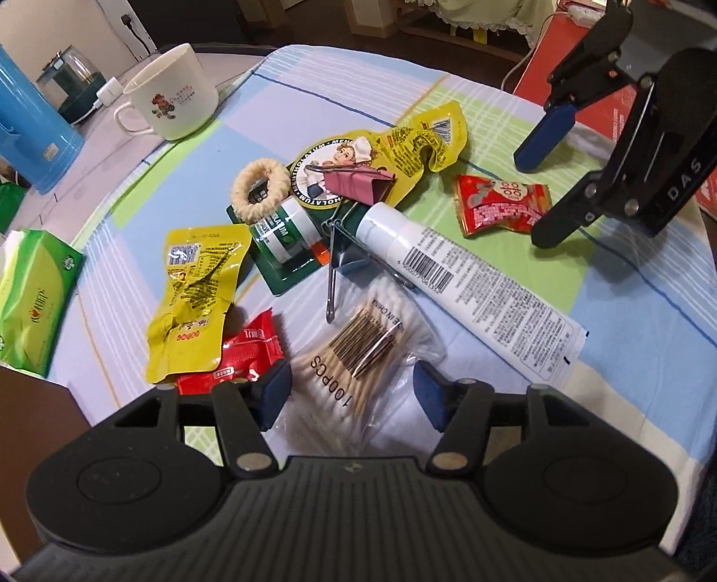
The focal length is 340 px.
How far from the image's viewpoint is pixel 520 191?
0.178m

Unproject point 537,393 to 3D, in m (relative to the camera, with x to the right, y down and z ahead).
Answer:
(0.054, 0.032, 0.083)

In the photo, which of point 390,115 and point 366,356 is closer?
point 366,356

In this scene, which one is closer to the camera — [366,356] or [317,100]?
[366,356]

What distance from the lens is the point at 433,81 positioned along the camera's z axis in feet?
0.846

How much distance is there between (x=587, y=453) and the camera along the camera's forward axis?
0.169 ft

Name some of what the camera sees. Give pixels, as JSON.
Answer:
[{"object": "blue thermos", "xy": [32, 130]}]

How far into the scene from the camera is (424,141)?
0.194 meters

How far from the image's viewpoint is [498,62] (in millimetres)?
1360

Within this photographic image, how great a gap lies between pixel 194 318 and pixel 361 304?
0.339ft

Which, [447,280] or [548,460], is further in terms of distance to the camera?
[447,280]

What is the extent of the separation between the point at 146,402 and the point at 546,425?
0.108 m

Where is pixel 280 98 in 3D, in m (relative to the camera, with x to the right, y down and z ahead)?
(-0.070, -0.184, 0.287)

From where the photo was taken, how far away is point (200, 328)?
17.7 cm

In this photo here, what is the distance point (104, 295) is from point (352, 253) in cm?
22.4

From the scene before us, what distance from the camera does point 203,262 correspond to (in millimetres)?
207

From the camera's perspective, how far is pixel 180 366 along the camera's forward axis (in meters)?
0.167

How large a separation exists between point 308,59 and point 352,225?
9.81 inches
